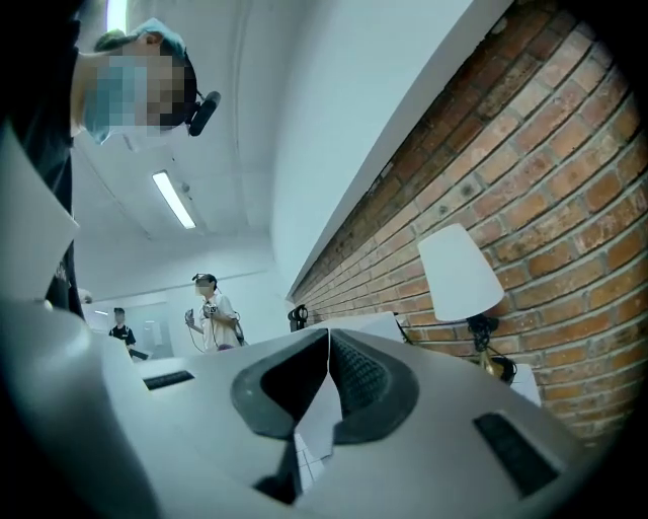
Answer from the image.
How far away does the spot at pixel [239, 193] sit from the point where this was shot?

87.5 in

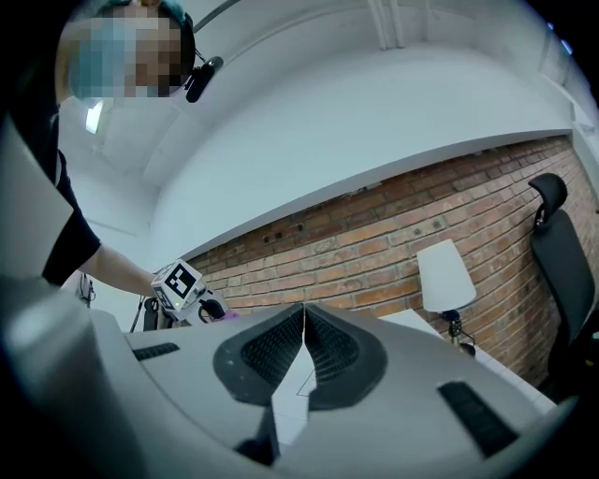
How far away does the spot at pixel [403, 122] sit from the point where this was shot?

16.0 in

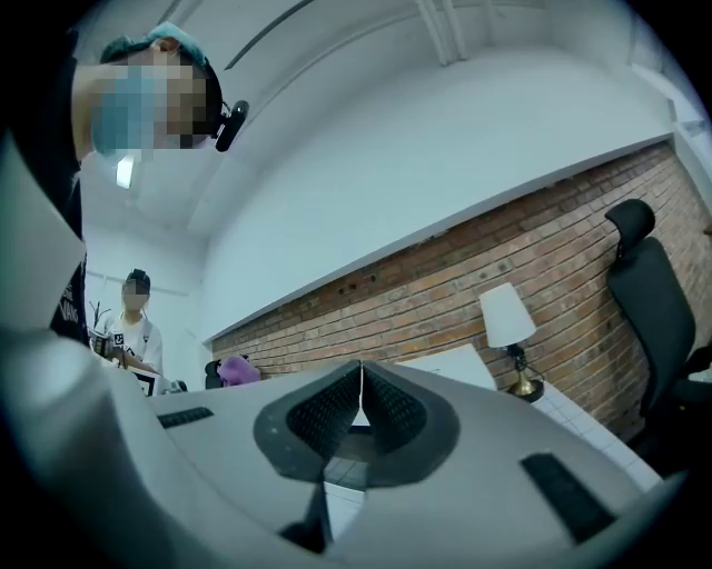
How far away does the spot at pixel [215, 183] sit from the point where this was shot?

59.0 in

